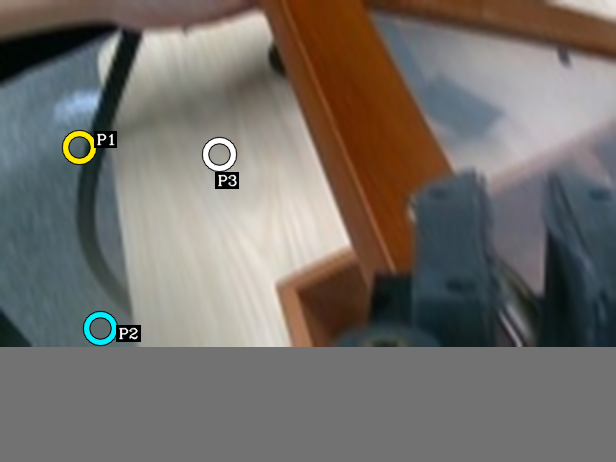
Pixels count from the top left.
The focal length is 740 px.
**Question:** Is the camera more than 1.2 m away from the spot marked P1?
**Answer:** Yes.

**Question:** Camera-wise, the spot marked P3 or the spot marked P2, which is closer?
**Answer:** The spot marked P3 is the nearer one.

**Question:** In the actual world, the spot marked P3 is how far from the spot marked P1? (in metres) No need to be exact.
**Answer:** My estimate is 1.4 m.

